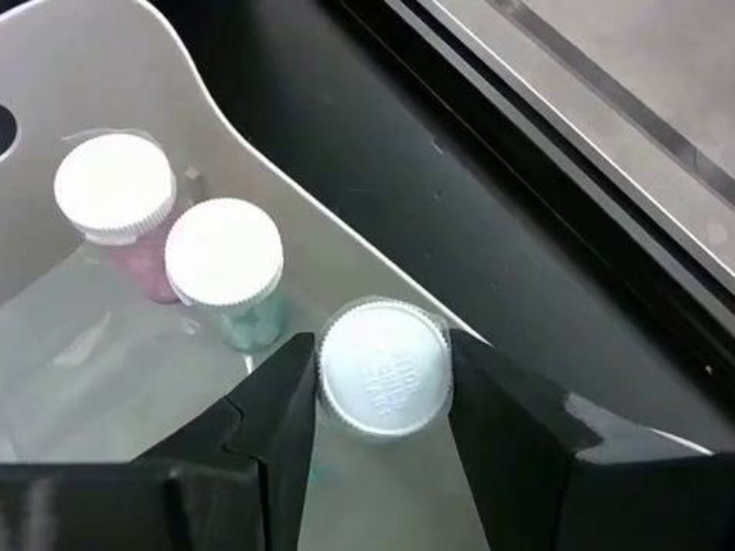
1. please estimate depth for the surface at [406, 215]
The distance from the camera to the surface at [406, 215] is 0.198 m.
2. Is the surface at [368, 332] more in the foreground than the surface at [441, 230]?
yes
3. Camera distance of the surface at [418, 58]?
Looking through the camera, the surface at [418, 58] is about 0.224 m away.
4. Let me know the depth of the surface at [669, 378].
The z-distance from the camera to the surface at [669, 378] is 0.184 m.
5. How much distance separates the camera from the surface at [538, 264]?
The range from the camera to the surface at [538, 264] is 0.196 m.
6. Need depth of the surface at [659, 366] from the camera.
From the look of it, the surface at [659, 366] is 0.185 m from the camera.
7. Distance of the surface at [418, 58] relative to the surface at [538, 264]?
The surface at [538, 264] and the surface at [418, 58] are 0.107 m apart.
